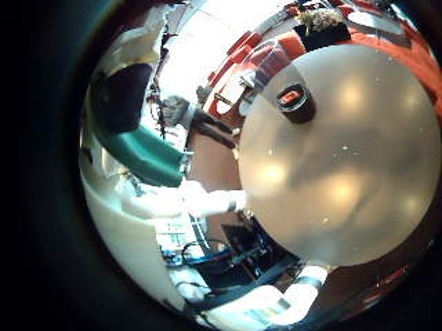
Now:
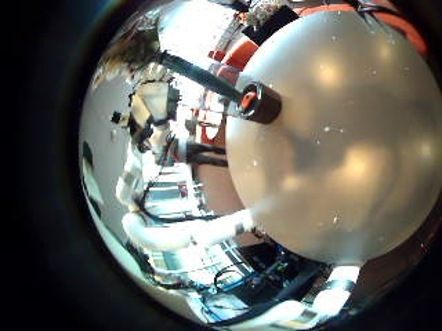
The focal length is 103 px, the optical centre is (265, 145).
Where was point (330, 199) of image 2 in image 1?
[327, 202]
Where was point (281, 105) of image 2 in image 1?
[314, 113]
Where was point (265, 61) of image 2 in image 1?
[311, 68]
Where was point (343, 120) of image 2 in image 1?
[360, 146]
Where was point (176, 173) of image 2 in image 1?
[174, 134]
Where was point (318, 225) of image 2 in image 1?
[308, 221]
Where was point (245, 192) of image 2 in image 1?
[248, 174]
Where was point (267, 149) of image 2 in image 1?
[286, 144]
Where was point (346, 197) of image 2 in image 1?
[339, 205]
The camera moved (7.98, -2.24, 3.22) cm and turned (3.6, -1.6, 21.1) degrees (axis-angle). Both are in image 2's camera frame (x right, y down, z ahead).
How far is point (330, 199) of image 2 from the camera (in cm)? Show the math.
In image 1: (327, 202)
Lens distortion: too large to triangulate
Depth by eye ≈ 19.5 cm
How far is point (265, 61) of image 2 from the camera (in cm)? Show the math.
In image 1: (311, 68)
Lens distortion: too large to triangulate
Depth by eye ≈ 36.5 cm
